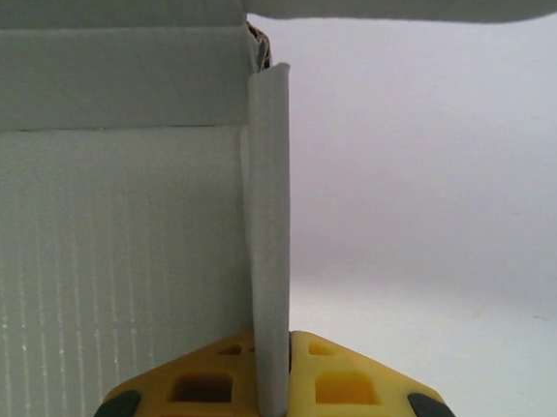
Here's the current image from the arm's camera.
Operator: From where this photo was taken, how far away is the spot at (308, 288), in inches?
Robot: 7.6 inches
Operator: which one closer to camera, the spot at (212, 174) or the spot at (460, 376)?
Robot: the spot at (212, 174)
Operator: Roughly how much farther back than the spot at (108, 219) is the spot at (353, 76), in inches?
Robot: 3.5 inches
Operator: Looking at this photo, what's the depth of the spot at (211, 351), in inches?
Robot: 3.1 inches
